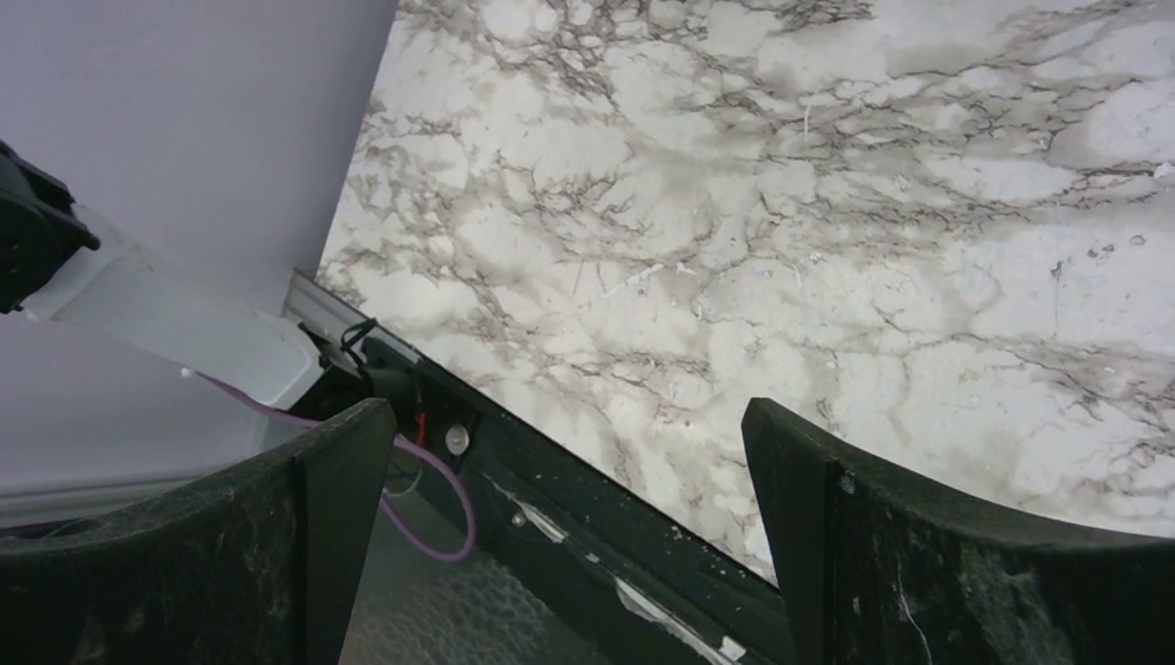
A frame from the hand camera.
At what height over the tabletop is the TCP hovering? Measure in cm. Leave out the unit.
29
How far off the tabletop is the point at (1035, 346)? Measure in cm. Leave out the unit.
0
